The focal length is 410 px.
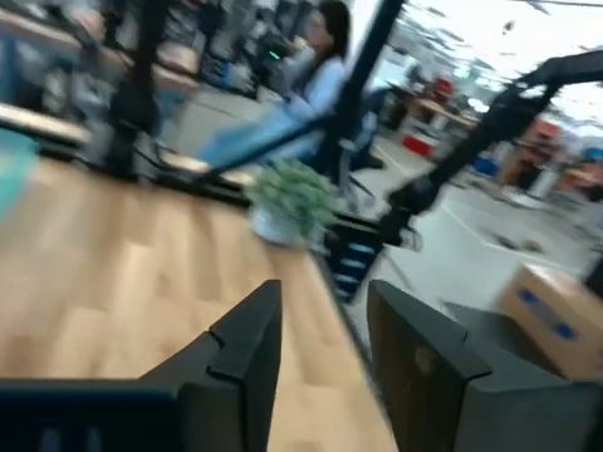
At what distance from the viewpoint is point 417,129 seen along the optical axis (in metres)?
5.451

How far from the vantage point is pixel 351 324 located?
618mm

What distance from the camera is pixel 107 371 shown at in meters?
0.386

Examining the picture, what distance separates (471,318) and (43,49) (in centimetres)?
296.2

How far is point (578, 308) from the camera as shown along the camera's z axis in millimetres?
2711

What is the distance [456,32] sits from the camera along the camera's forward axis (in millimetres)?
4885

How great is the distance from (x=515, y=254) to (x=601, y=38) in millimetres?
2485

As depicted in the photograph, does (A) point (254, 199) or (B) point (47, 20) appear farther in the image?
(B) point (47, 20)

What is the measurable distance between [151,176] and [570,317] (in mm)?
2950

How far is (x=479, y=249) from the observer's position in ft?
14.122

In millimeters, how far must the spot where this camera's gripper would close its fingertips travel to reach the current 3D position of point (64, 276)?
459

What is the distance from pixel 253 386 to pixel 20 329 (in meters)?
0.427

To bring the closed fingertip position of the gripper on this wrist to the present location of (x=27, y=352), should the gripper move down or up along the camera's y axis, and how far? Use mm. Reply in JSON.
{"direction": "down", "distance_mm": 97}

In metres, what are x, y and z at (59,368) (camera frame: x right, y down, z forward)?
(-0.224, 0.132, 0.369)

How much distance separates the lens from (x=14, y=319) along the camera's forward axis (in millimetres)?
394

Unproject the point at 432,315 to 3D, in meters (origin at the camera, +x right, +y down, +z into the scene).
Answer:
(0.027, 0.019, 0.084)

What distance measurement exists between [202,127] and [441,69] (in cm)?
327.5

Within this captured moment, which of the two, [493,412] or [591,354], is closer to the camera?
[493,412]

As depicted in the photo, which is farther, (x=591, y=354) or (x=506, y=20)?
(x=506, y=20)

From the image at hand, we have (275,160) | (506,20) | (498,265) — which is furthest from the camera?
(506,20)

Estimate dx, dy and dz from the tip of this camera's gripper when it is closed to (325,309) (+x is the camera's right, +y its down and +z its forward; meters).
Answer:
(0.029, 0.108, 0.516)

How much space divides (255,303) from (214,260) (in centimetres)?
54.9

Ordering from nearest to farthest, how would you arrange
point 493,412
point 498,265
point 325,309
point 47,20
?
point 493,412, point 325,309, point 47,20, point 498,265

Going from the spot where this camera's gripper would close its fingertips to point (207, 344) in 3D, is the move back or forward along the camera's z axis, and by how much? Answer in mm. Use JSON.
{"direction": "back", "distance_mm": 40}

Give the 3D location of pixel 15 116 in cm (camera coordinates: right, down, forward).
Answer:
(-54.0, -20.8, 75.3)

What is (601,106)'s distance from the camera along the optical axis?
5.270 m

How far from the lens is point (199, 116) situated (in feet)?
12.067
